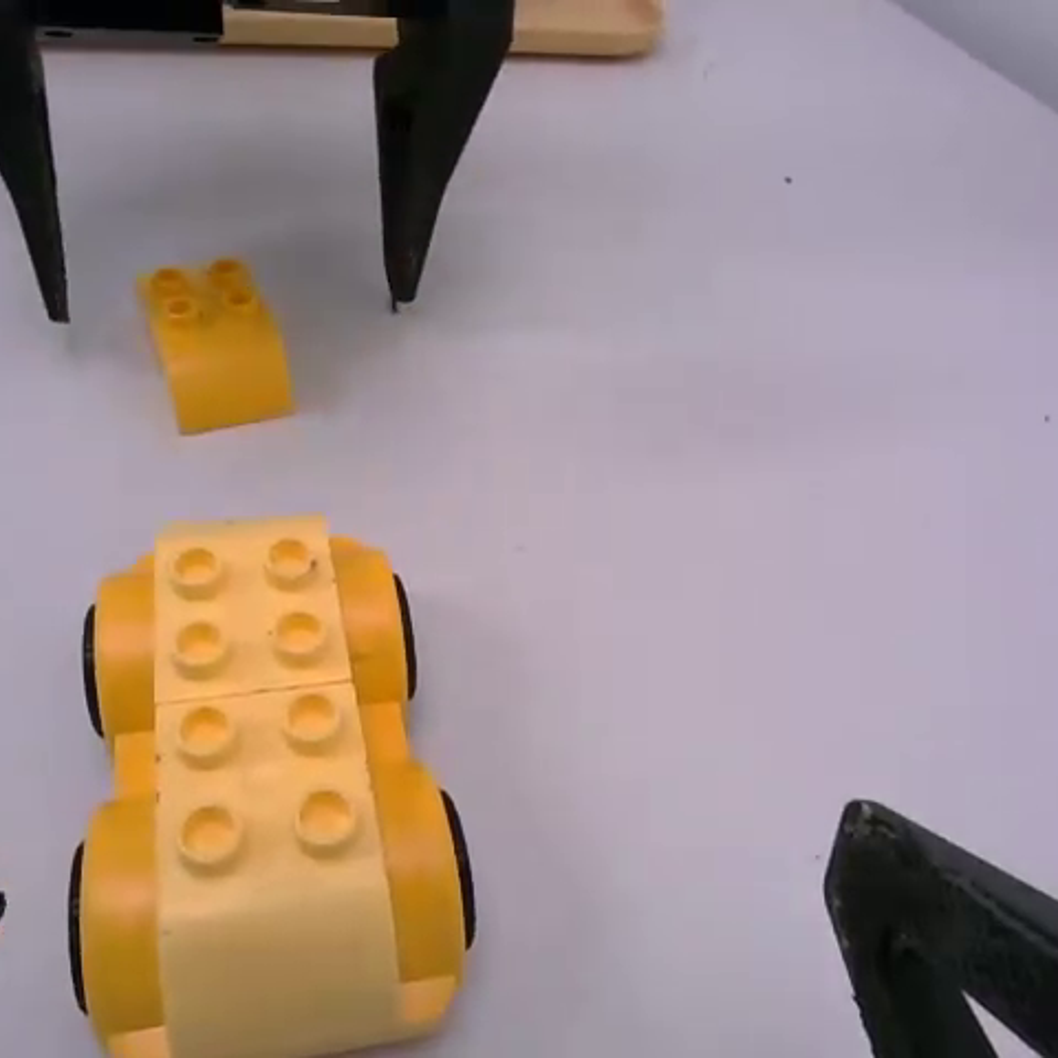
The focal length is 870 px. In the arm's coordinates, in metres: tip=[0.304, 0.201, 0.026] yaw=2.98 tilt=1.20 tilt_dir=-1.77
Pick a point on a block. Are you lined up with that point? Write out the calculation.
Block: pixel (212, 325)
Going straight down, the gripper lands at: (391, 954)
Gap right in the picture ≈ -0.048 m
Gap up in the picture ≈ 0.160 m
Picture right, in the arm's axes = (cos(yaw), sin(yaw)) = (cos(2.98), sin(2.98)) = (-0.987, 0.161)
Picture up, in the arm's axes = (-sin(yaw), cos(yaw)) = (-0.161, -0.987)
Move = gap right × picture right + gap up × picture up = -0.048 × (-0.987, 0.161) + 0.160 × (-0.161, -0.987) = (0.022, -0.166) m
New position = tip + move = (0.304, 0.201) + (0.022, -0.166) = (0.326, 0.035) m
Distance to move = √(0.022² + (-0.166)²) = 0.167 m
Lined up (within 0.02 m)? 0.167 ≥ 0.02, so no
